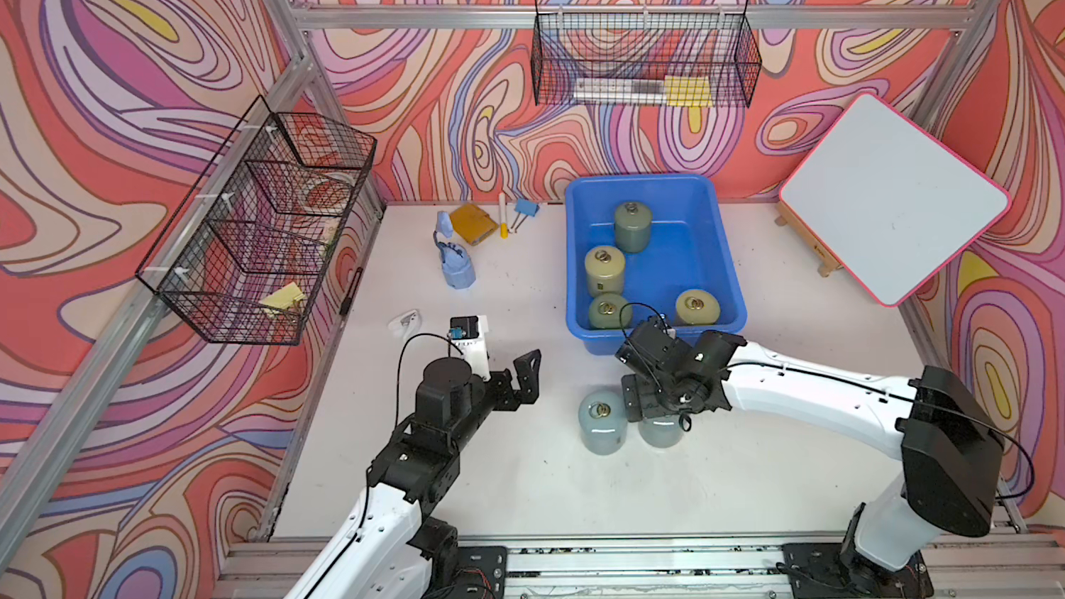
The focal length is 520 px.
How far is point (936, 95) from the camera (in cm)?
101.2
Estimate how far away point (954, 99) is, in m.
0.992
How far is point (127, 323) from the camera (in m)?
0.588
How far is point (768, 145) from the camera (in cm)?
115.9
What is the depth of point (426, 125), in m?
1.104
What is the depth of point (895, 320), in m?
1.025
